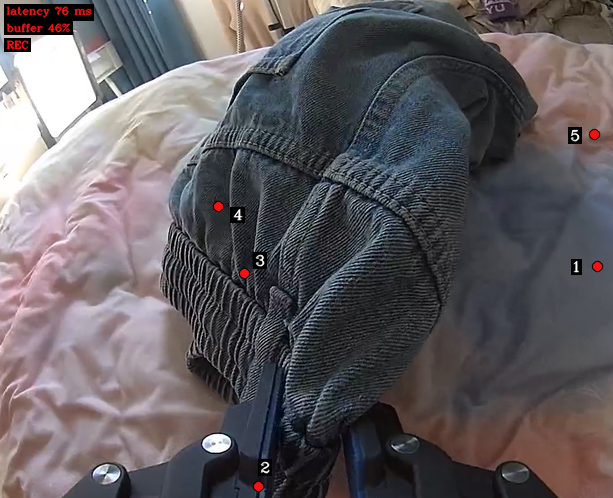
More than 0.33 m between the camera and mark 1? no
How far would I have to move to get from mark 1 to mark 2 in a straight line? ~0.230 m
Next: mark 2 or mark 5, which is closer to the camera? mark 2
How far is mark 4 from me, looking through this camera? ~0.160 m
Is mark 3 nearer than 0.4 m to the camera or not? yes
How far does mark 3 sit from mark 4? ~0.035 m
